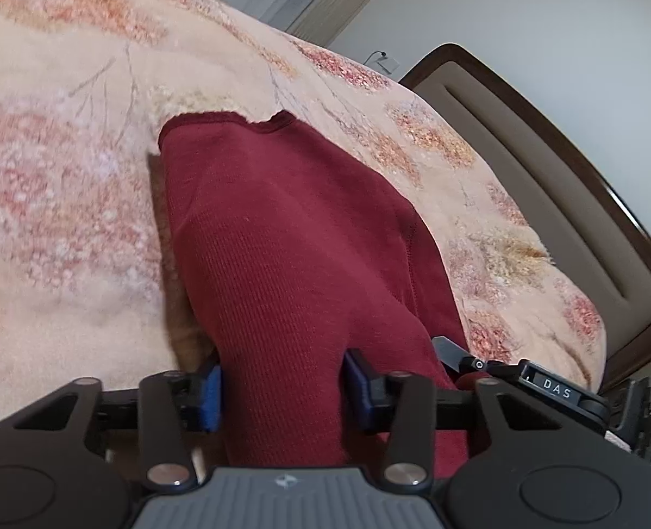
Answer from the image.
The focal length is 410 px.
- Estimate depth: the peach floral bedspread at x=12, y=186.
A. 13.0 cm B. 18.9 cm
- A
- quick q: the spot at pixel x=504, y=226 under 200 cm from the cam?
A. Yes B. No
- A
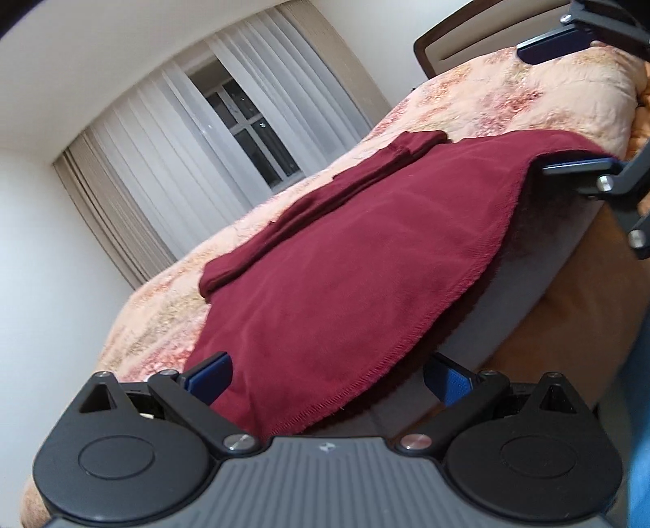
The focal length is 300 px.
- Estimate depth: the dark red garment at x=358, y=260.
A. 36.0 cm B. 127.7 cm C. 19.1 cm D. 67.8 cm
- C
- quick q: the dark headboard at x=435, y=45 under 62 cm from the cam?
A. No B. Yes
- A
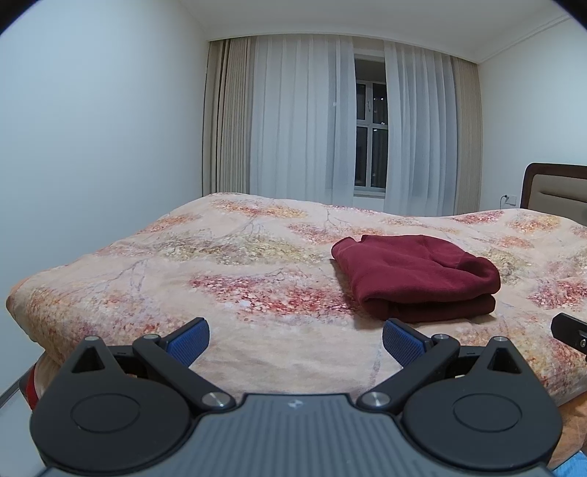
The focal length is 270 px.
- Estimate depth: the bed at x=110, y=279.
A. 32.6 cm B. 17.1 cm C. 62.3 cm
- A
- quick q: the dark red garment at x=415, y=279 under 70 cm from the cam?
A. Yes B. No
- A
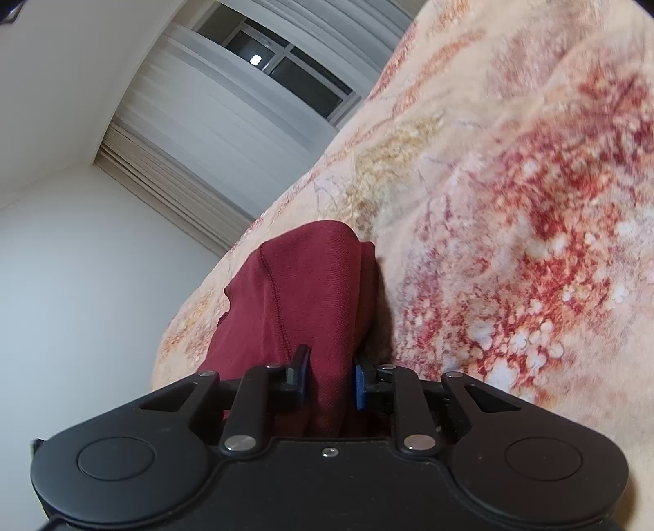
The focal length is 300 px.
- Estimate depth: the bedspread at x=511, y=204.
A. 50.9 cm B. 24.1 cm C. 11.4 cm
- C
- quick q: the spot at pixel x=490, y=456 under 2.7 cm from the cam?
A. Yes B. No
- B
